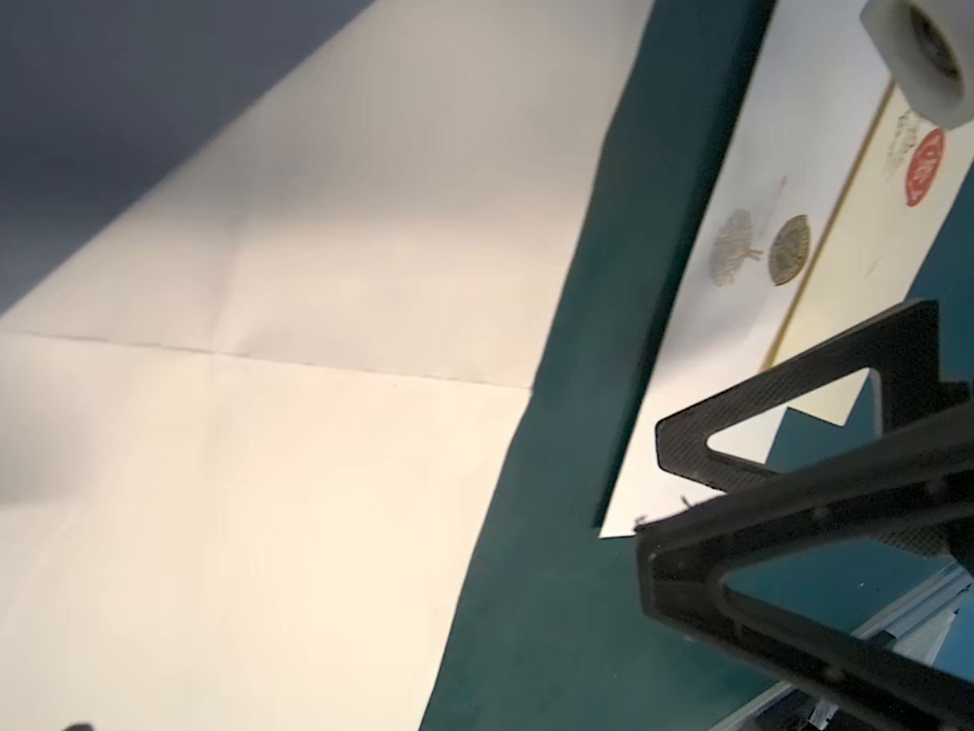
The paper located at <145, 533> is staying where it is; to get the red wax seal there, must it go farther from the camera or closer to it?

closer

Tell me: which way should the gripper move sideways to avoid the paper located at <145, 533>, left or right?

right

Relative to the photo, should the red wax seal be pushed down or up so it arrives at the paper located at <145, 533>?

down

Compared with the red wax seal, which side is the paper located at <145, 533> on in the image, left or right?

left

